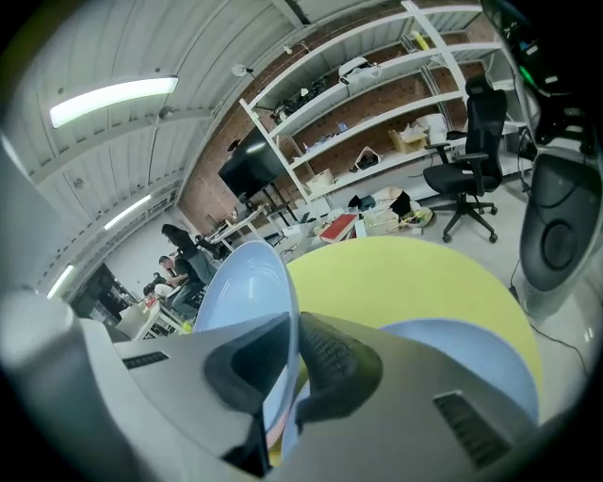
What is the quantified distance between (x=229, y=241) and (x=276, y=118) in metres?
3.34

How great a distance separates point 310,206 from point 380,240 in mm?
1483

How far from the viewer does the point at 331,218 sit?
1719 mm

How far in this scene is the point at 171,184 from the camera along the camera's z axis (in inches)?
126.95

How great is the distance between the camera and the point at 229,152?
7.432ft

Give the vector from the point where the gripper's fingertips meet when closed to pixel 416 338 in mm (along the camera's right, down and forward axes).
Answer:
(143, 55, 10)

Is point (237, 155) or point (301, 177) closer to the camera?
point (237, 155)

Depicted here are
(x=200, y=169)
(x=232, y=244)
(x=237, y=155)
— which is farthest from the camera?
(x=232, y=244)

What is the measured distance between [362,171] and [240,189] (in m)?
1.83

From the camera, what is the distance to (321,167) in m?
1.93

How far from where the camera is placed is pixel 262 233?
3.29m

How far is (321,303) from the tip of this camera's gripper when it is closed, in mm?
178

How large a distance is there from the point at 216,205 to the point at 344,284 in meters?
3.91

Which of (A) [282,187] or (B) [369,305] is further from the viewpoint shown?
(A) [282,187]

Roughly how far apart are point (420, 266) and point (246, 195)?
2.42 meters

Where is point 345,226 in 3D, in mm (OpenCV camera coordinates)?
(323, -122, 942)

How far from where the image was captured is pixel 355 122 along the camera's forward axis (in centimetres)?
140.2

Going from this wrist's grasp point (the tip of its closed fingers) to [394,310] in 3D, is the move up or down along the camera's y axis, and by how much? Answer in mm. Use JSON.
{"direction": "down", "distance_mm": 47}

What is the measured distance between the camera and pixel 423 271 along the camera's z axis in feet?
0.62

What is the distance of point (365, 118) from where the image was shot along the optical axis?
1309 mm

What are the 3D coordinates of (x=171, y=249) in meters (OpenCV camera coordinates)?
(-4.298, 0.191, 3.880)

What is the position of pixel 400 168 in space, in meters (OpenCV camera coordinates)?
(1.363, -1.001, 1.518)

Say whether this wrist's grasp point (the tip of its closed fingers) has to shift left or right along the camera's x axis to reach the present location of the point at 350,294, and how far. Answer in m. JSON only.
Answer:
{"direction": "right", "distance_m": 0.103}

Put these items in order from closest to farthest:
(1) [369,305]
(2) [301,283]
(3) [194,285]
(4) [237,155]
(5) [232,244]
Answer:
(1) [369,305] → (2) [301,283] → (4) [237,155] → (3) [194,285] → (5) [232,244]

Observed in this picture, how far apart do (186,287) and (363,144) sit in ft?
11.34

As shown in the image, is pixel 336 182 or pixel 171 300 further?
pixel 171 300

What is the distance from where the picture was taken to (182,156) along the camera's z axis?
249.7cm
